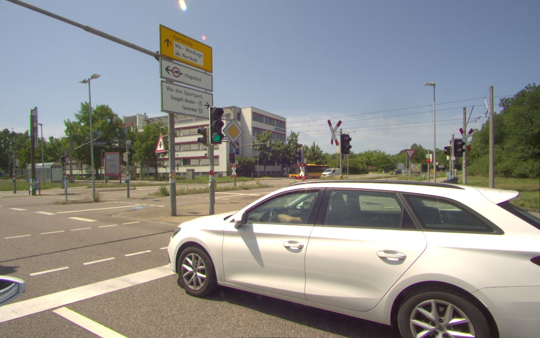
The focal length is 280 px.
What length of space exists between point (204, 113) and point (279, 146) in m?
48.7

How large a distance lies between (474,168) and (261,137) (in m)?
38.2

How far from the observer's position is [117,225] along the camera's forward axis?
8.60 metres

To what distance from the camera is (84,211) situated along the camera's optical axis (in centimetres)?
1200

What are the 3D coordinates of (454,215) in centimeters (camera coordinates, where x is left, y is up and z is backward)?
(-161, -35, -241)

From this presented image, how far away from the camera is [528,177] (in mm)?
32059

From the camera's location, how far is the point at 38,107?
21.9 metres

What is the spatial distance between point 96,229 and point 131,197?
11.7m

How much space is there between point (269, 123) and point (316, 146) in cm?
1432

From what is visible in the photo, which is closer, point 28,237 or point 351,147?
point 28,237

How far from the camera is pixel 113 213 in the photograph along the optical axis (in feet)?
37.0

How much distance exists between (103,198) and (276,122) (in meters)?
56.2

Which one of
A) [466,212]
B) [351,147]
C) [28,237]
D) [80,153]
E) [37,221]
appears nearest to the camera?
[466,212]

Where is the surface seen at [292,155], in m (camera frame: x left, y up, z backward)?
(-5.34, 4.39, -68.07)

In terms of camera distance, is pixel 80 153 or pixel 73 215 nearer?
pixel 73 215

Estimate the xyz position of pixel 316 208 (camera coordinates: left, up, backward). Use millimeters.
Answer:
(-488, -346, -2936)

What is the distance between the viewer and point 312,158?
73.4m

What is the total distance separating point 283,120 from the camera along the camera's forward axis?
7377 cm

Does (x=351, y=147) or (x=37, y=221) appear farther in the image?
(x=351, y=147)

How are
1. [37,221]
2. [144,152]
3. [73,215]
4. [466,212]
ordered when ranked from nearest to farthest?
[466,212], [37,221], [73,215], [144,152]

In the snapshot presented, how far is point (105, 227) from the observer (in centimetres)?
821

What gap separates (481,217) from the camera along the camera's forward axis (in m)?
2.23

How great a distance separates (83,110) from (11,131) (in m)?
38.4
